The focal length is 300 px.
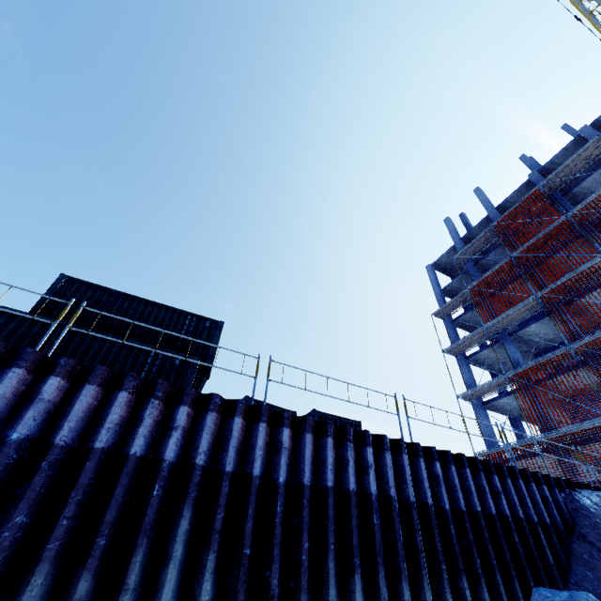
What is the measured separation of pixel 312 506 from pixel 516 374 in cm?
2011

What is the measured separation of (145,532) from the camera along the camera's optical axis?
414cm

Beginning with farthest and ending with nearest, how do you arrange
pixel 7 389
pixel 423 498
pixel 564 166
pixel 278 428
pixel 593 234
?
pixel 564 166 → pixel 593 234 → pixel 423 498 → pixel 278 428 → pixel 7 389

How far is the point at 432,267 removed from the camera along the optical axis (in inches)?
1319

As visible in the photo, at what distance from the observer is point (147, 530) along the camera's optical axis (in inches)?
164

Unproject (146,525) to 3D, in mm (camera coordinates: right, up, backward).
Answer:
(-2157, -3140, -4195)

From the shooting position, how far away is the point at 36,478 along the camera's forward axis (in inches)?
156

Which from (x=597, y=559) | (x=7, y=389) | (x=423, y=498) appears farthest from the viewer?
(x=597, y=559)

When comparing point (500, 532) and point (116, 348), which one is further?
point (116, 348)

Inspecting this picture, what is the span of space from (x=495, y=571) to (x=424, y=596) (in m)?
2.07

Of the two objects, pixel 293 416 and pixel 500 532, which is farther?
pixel 500 532

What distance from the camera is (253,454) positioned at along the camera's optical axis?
5418 mm

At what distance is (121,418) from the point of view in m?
4.86

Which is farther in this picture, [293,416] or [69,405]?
[293,416]

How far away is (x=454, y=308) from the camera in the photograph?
89.3 ft

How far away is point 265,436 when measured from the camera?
572 cm

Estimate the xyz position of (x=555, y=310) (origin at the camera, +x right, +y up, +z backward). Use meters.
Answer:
(16.88, -0.65, -19.89)

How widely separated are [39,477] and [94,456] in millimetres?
604

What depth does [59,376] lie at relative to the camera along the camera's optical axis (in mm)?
4750

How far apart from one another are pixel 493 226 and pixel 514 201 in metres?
4.86

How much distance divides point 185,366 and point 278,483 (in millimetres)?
5427

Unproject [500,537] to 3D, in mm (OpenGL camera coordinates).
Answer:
(4495, -5342, -6770)

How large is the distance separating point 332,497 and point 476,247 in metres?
27.6
